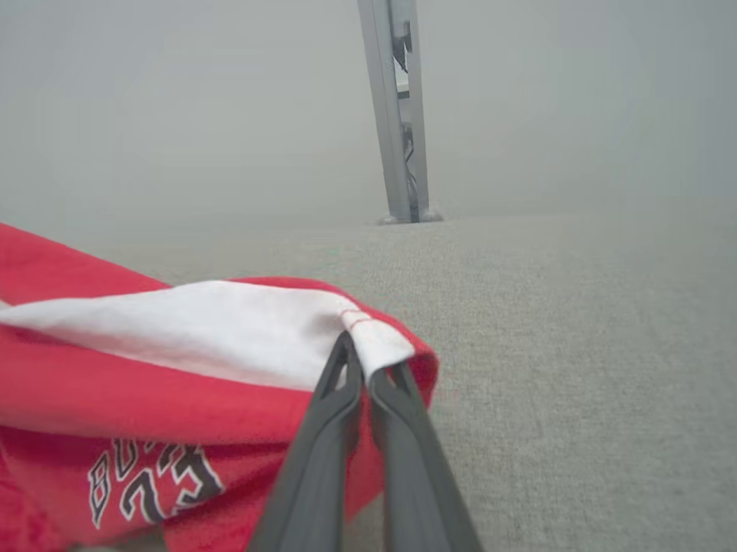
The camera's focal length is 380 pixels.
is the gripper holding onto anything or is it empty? it's holding onto the edge of some fabric.
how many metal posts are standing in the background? there's one metal post.
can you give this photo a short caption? gripper pinching a red and white jersey
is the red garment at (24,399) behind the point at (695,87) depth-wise Nope.
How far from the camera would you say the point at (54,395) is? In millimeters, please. 117
